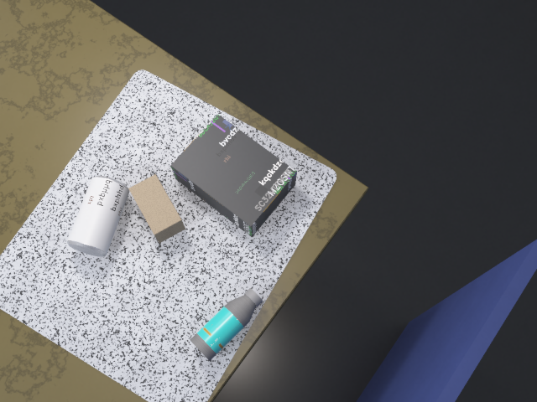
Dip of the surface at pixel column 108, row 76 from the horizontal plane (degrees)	0
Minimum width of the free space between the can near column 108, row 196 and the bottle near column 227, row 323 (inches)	8
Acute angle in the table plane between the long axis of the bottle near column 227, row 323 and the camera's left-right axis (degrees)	45
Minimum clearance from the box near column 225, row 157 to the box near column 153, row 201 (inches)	1
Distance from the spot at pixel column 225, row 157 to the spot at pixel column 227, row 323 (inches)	11
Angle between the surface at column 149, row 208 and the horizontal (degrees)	0
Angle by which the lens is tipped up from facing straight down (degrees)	19
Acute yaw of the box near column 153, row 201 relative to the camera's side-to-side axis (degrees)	60
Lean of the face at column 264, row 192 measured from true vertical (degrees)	90
